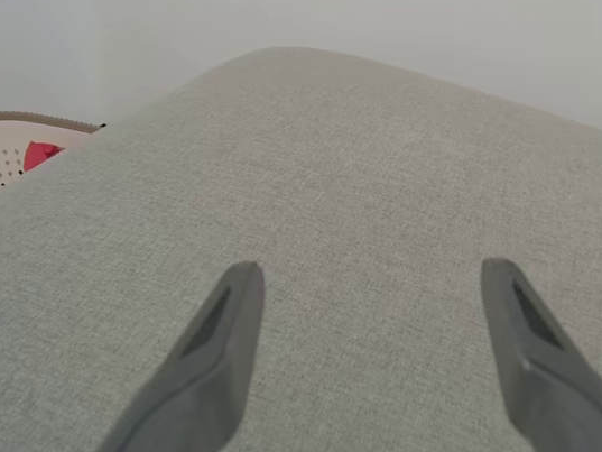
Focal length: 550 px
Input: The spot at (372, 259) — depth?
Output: Somewhere near 0.299 meters.
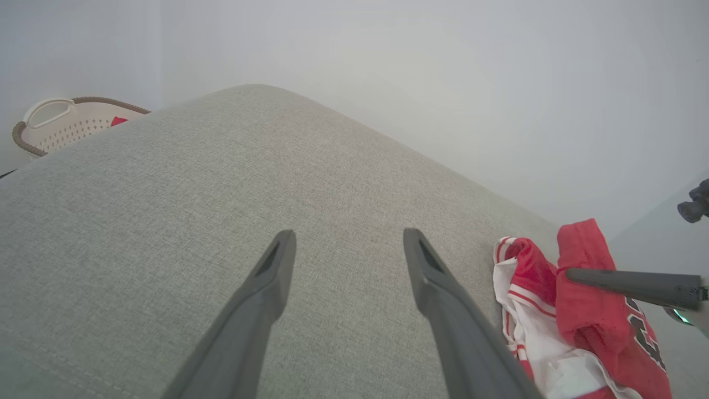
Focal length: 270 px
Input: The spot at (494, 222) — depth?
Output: Somewhere near 0.398 meters.
